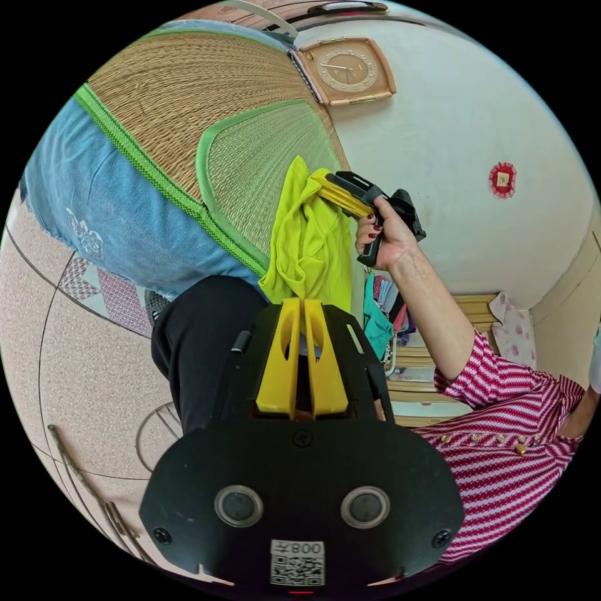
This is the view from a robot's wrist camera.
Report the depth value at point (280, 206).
0.264 meters
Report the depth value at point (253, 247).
0.208 meters
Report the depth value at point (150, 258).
0.174 meters
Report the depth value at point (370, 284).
1.230 meters
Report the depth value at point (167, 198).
0.116 meters
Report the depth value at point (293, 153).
0.322 meters
